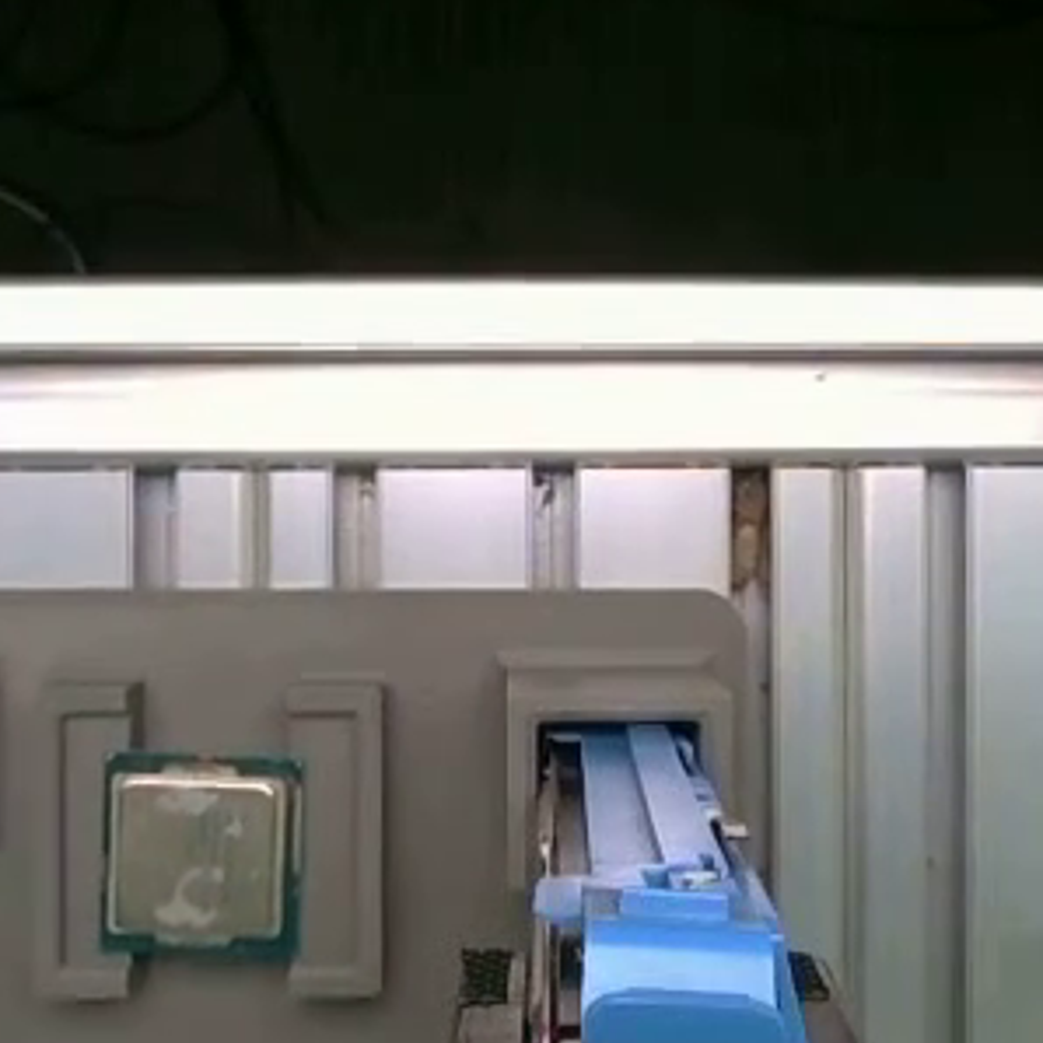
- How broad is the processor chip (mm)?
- ~36mm.
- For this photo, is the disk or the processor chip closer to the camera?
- The disk.
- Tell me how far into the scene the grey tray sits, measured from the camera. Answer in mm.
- ~269mm.
